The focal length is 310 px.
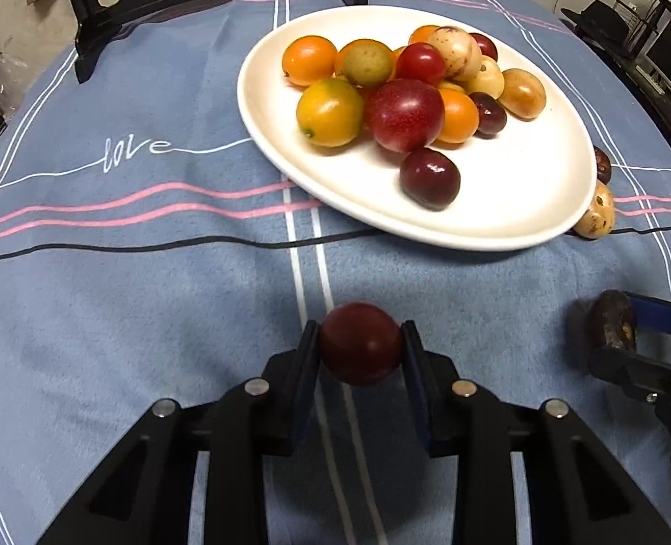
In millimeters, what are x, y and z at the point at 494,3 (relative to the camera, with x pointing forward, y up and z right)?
(288, 395, 230)

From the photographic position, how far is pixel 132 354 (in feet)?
0.427

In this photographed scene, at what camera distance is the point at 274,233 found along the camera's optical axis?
0.526ft

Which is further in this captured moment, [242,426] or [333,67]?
[333,67]

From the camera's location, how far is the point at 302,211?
16.1 centimetres

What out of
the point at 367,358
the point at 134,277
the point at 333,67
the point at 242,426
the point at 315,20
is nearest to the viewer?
the point at 242,426

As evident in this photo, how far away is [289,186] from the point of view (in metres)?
0.165

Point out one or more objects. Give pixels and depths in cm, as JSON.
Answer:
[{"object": "white plate", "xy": [537, 210], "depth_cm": 15.6}, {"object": "small red fruit", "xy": [361, 343], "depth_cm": 10.5}, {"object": "blue tablecloth", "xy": [129, 307], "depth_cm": 13.8}]

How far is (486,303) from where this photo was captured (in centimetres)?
15.2

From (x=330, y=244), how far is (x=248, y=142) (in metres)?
0.086

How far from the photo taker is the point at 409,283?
154 mm

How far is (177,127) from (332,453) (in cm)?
21.8

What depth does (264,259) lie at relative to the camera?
0.153m

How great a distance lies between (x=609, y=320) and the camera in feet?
0.342

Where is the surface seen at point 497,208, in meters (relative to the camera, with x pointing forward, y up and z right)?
(0.164, 0.037, 0.095)

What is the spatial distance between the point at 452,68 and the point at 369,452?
22.0 centimetres

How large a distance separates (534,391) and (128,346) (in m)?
0.211

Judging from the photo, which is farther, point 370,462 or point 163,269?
point 163,269
